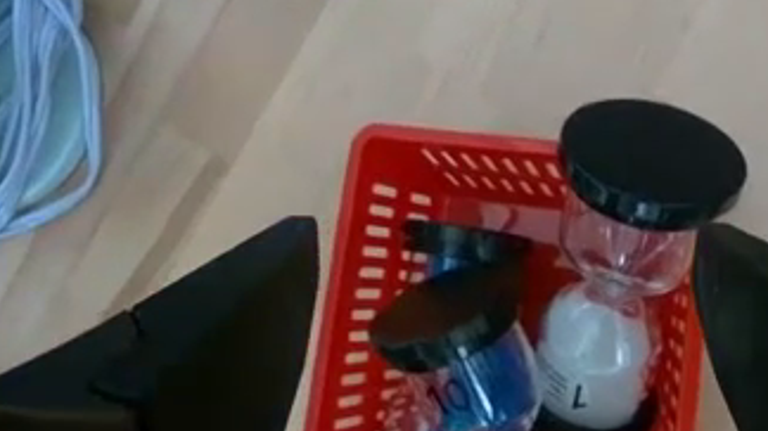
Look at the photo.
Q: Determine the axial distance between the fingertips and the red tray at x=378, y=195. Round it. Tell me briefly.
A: 14 centimetres.
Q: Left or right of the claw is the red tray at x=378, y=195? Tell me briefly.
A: Left, as far as I can tell.
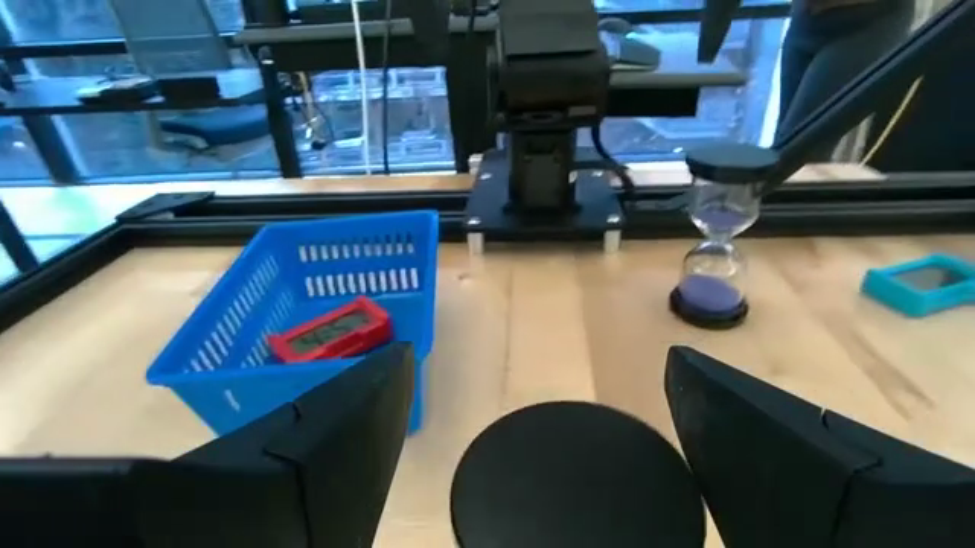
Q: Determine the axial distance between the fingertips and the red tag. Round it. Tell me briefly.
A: 16 centimetres.
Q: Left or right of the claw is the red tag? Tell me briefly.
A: Left, as far as I can tell.
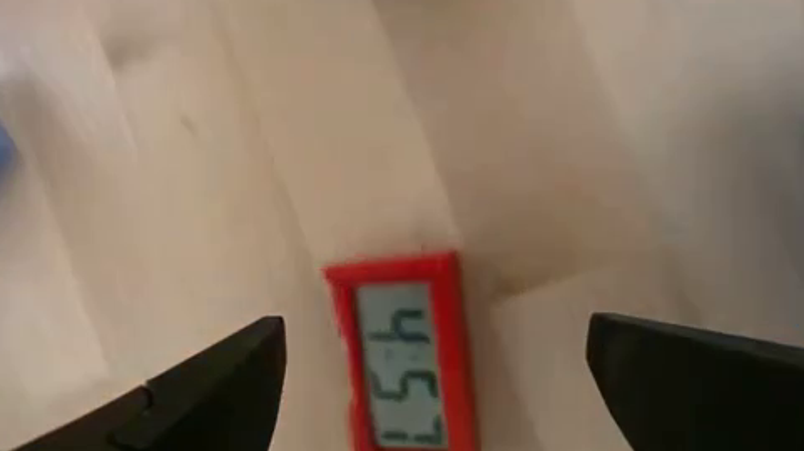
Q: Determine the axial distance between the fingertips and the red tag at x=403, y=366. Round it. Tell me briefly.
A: 4 centimetres.
